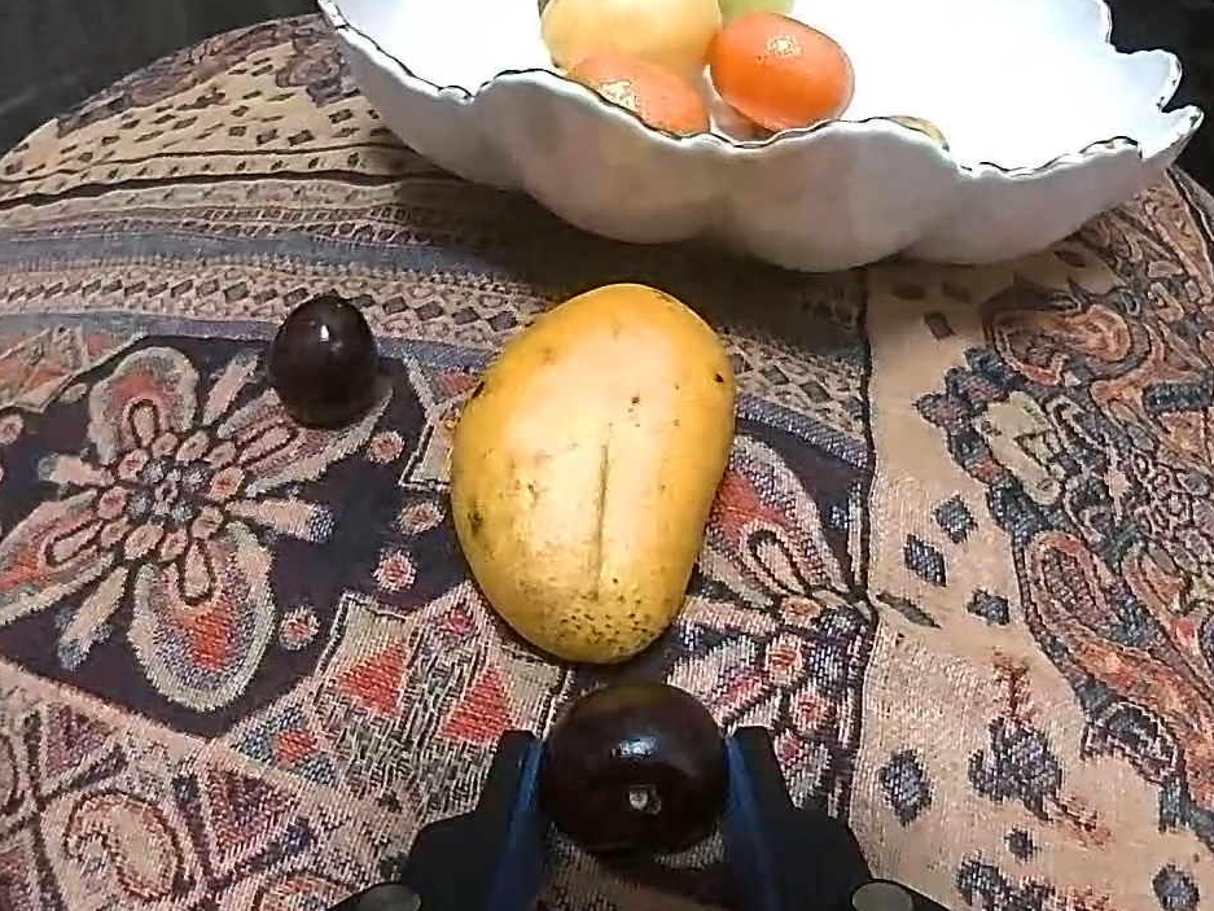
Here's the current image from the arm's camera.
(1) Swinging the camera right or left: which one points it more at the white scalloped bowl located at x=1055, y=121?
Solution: right
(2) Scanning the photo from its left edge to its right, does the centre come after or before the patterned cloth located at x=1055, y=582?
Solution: before
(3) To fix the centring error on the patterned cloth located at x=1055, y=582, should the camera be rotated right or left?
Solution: right
